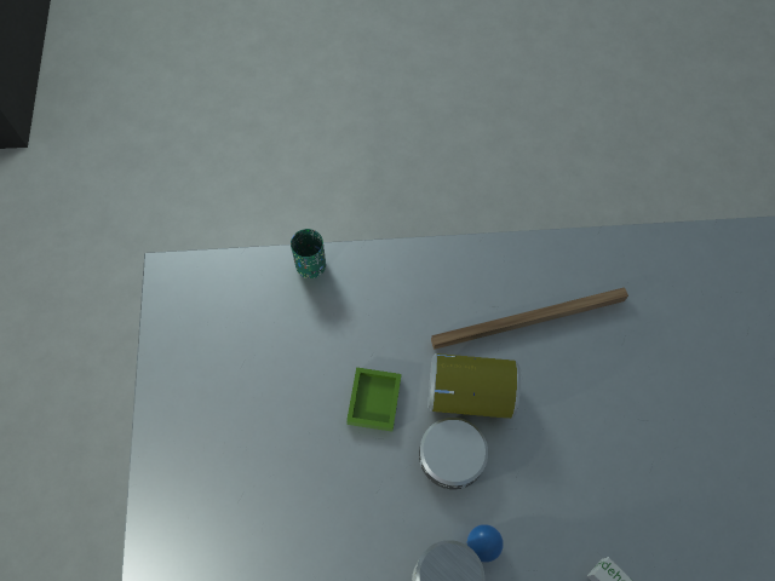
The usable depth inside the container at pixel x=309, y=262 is 61 mm.
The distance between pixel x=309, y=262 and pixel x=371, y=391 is 193 mm.
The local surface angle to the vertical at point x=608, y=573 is 90 deg.
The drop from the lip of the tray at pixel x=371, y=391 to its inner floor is 11 mm.
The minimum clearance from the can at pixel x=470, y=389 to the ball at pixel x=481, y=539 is 131 mm.
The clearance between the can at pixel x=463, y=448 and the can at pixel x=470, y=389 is 5 mm.
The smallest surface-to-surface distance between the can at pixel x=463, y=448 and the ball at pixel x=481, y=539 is 49 mm.
